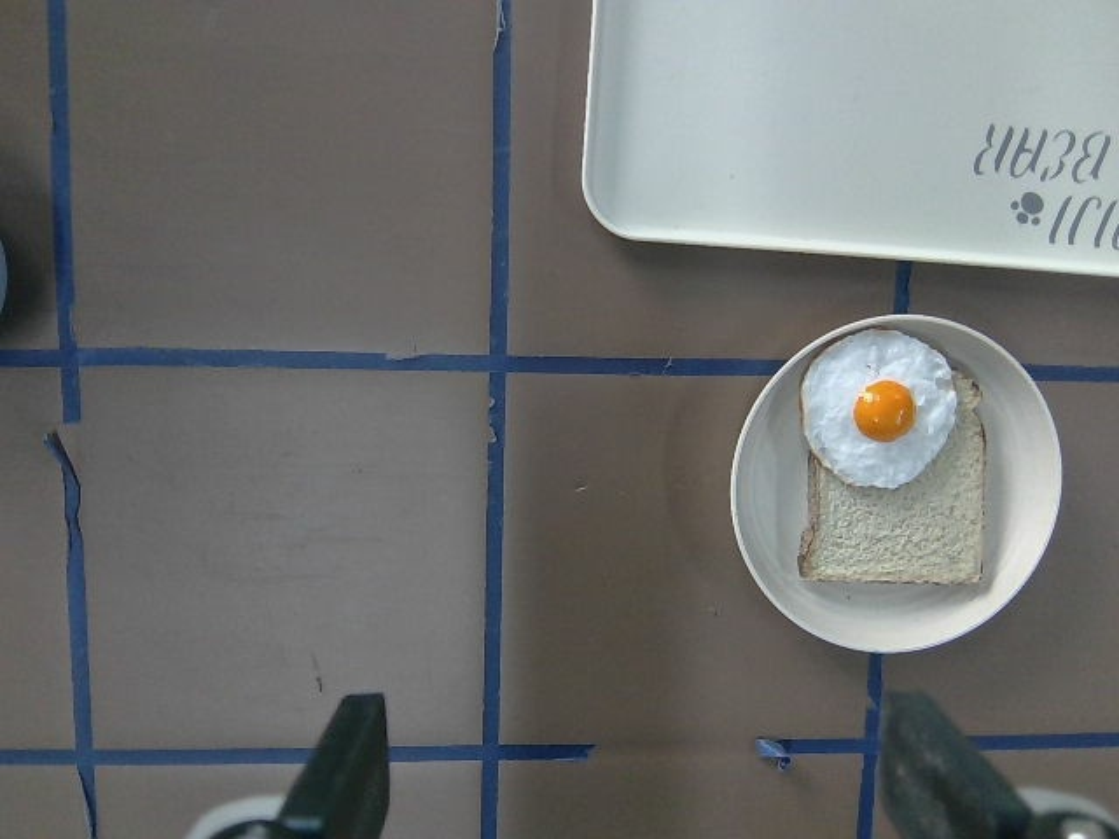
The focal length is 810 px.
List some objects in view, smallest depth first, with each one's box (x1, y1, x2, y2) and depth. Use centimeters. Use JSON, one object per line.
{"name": "fried egg", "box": [801, 329, 956, 489], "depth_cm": 45.4}
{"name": "white tray", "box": [582, 0, 1119, 274], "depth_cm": 47.5}
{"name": "white bowl", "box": [731, 315, 1061, 652], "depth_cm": 47.8}
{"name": "bread slice", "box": [797, 371, 986, 584], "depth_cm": 48.0}

